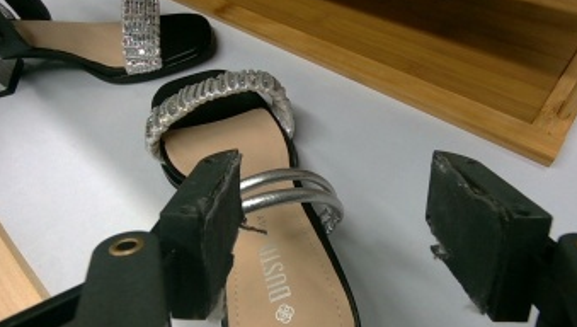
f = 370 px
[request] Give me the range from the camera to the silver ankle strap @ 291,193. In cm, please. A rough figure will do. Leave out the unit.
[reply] 13
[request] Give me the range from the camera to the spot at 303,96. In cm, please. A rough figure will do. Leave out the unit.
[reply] 29
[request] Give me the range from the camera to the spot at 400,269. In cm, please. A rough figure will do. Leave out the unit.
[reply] 20
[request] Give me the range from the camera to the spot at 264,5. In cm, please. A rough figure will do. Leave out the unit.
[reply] 37
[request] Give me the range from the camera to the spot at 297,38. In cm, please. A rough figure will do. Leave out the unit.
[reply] 33
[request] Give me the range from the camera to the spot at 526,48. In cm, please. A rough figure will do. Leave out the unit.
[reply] 29
